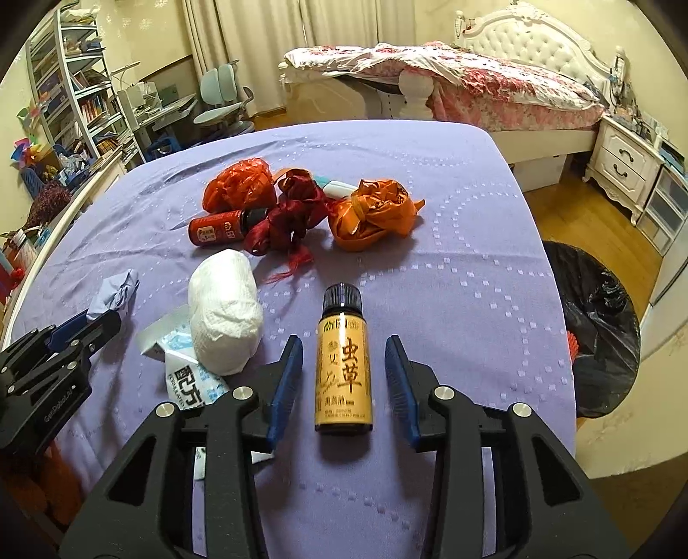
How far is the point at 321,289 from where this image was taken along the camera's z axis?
0.512 ft

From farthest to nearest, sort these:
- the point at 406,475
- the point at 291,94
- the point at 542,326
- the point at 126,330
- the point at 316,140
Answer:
the point at 291,94 → the point at 316,140 → the point at 126,330 → the point at 542,326 → the point at 406,475

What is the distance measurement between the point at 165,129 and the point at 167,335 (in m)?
2.742

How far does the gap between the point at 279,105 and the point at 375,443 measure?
3.083 meters

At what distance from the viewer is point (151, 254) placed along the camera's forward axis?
0.686ft

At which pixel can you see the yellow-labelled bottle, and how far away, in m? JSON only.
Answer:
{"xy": [343, 366], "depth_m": 0.102}

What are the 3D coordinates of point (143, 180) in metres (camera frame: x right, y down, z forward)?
(-0.372, -0.184, 0.364)

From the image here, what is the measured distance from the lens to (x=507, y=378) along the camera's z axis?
104mm

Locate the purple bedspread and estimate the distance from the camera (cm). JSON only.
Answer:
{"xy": [464, 267], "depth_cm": 14.9}

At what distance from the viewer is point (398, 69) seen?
503 millimetres

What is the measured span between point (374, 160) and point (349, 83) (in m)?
0.853

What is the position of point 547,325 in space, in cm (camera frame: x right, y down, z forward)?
(11.4, 2.6, 11.5)

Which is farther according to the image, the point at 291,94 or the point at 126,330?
the point at 291,94

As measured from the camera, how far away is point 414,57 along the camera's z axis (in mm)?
456

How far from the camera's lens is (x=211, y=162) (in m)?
0.315

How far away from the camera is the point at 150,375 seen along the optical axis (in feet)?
0.429

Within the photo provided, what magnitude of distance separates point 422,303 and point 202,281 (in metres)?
0.119

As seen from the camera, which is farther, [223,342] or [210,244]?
[210,244]

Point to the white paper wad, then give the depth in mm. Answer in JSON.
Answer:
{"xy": [226, 314], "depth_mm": 108}

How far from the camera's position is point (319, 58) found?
91.8 cm
